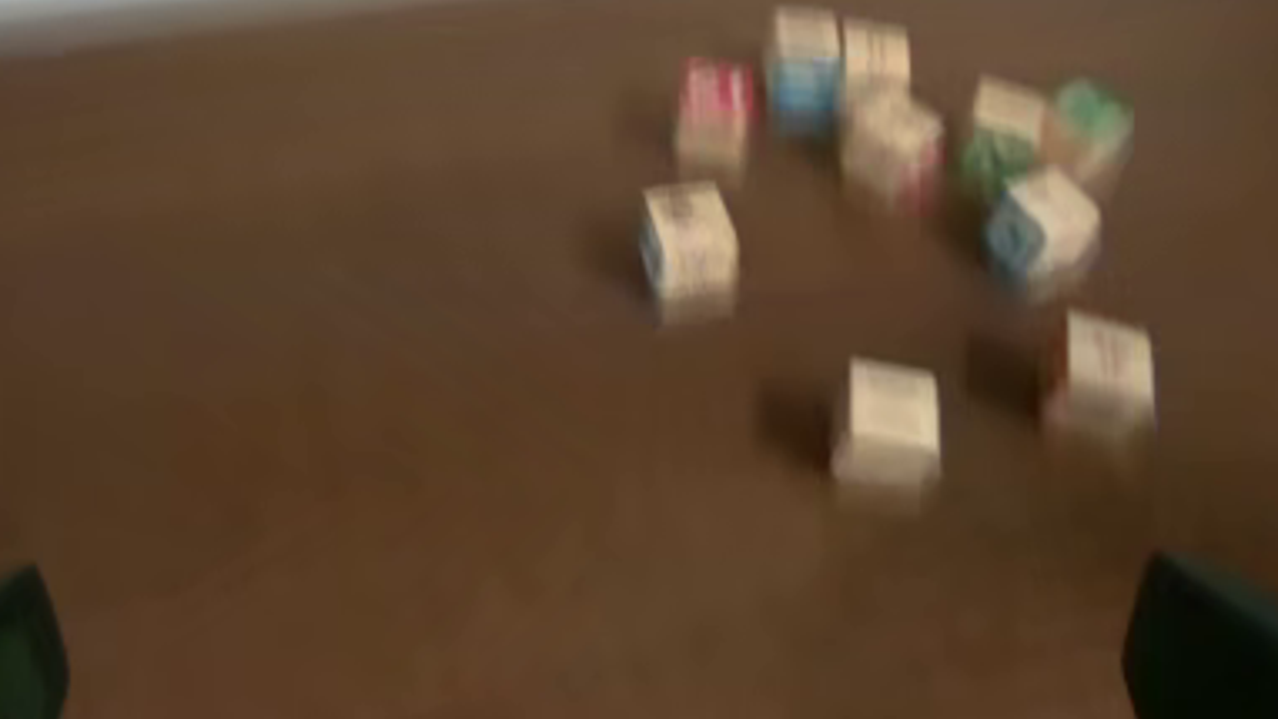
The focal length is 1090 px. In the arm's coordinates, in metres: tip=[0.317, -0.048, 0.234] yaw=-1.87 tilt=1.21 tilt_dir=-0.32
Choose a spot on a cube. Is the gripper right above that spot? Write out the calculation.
Cube: pixel (690, 245)
Going straight down, the gripper lands: below the image
Gap right in the image ≈ 0.048 m
Gap up in the image ≈ 0.243 m
Image right, in the arm's axes = (cos(yaw), sin(yaw)) = (cos(-1.87), sin(-1.87)) = (-0.295, -0.956)
Image up, in the arm's axes = (-sin(yaw), cos(yaw)) = (0.956, -0.295)
Move = gap right × image right + gap up × image up = 0.048 × (-0.295, -0.956) + 0.243 × (0.956, -0.295) = (0.218, -0.118) m
New position = tip + move = (0.317, -0.048) + (0.218, -0.118) = (0.535, -0.166) m
Length of the move = √(0.218² + (-0.118)²) = 0.248 m
Lined up (within 0.02 m)? 0.248 ≥ 0.02, so no
